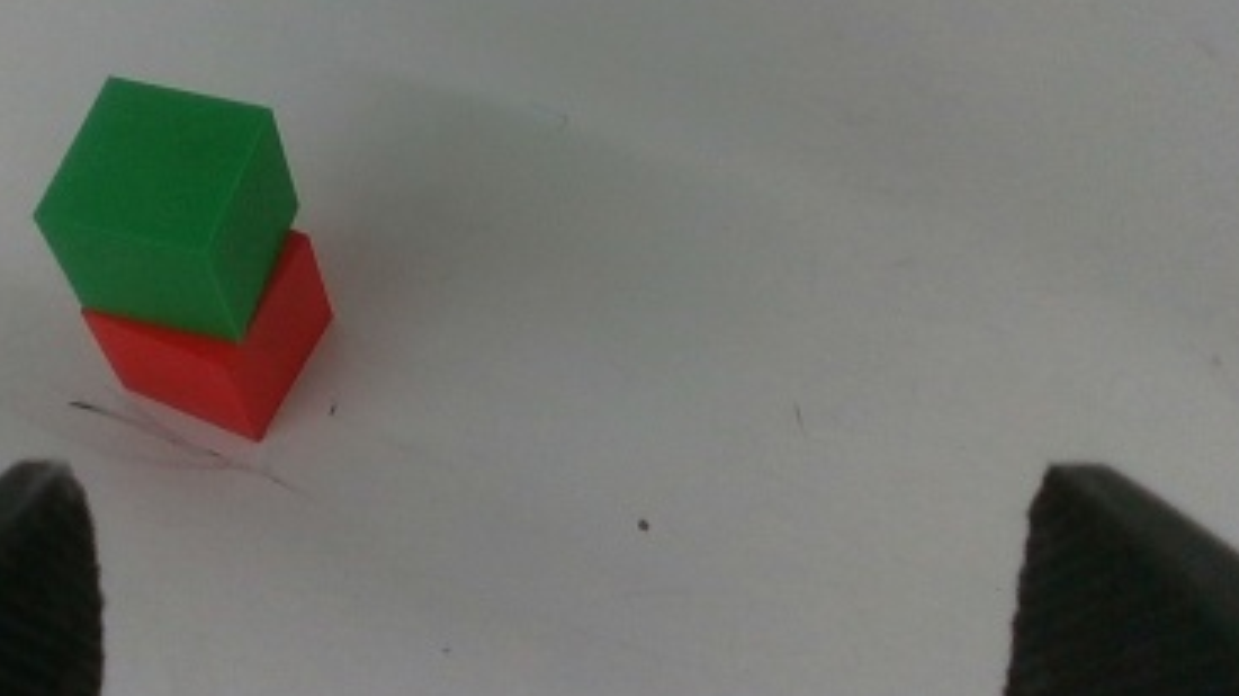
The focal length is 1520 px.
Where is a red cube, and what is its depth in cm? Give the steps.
Position in the image: (204, 376)
Endpoints: (130, 389), (332, 313)
Apparent size = sqrt((332 - 130)**2 + (389 - 313)**2) = 216 px
True size ~ 6.8 cm
Distance from the camera = focal length * true size / apparent size = 1520 * 6.8 / 216 = 47.9 cm
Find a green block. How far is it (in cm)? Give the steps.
Position in the image: (167, 207)
Endpoints: (52, 180), (286, 232)
Apparent size = sqrt((286 - 52)**2 + (232 - 180)**2) = 240 px
True size ~ 6.9 cm
Distance from the camera = focal length * true size / apparent size = 1520 * 6.9 / 240 = 43.7 cm
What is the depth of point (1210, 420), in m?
0.457
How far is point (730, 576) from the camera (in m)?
0.441
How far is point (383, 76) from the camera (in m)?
0.564
